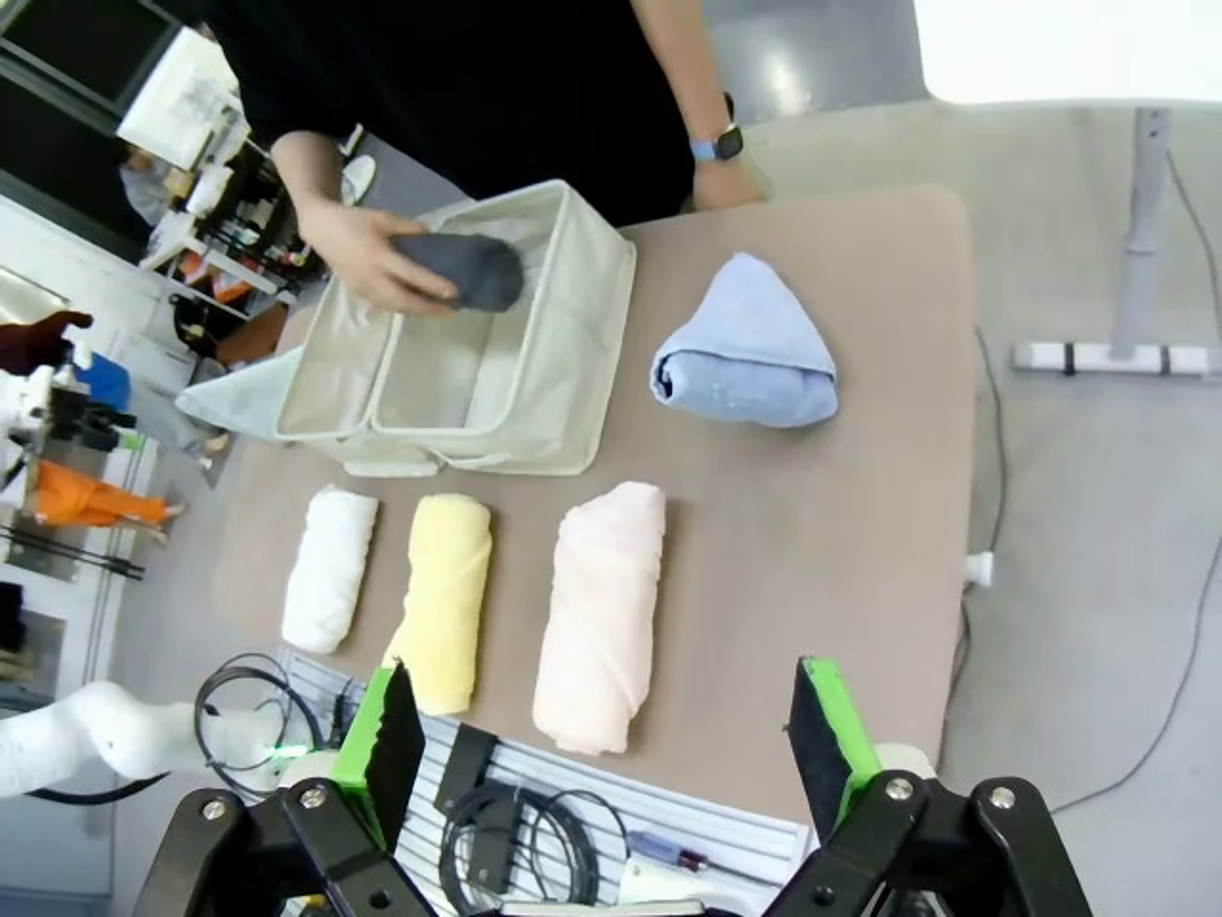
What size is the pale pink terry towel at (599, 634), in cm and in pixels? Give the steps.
Physical size: about 23.5 cm
Edge pixels: (583, 750), (620, 484)
Apparent size = sqrt((620 - 583)^2 + (750 - 484)^2) = 269 px
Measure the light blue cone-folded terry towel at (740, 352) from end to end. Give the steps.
Physical size: about 14.0 cm
Edge pixels: (693, 317), (826, 417)
Apparent size = sqrt((826 - 693)^2 + (417 - 317)^2) = 166 px
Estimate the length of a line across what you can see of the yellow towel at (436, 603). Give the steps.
Physical size: about 23.0 cm
Edge pixels: (424, 711), (450, 495)
Apparent size = sqrt((450 - 424)^2 + (711 - 495)^2) = 218 px
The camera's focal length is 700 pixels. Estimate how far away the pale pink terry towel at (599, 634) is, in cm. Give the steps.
Distance = focal length * physical size / apparent size = 700 * 23.5 / 269 = 61.2 cm
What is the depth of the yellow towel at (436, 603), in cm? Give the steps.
Distance = focal length * physical size / apparent size = 700 * 23.0 / 218 = 73.9 cm
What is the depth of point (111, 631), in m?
3.723
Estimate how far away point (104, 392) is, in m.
2.759
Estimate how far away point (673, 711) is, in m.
0.591
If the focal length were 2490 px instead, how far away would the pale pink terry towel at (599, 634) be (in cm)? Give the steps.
Distance = focal length * physical size / apparent size = 2490 * 23.5 / 269 = 217.5 cm
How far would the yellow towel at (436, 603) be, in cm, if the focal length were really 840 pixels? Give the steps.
Distance = focal length * physical size / apparent size = 840 * 23.0 / 218 = 88.6 cm
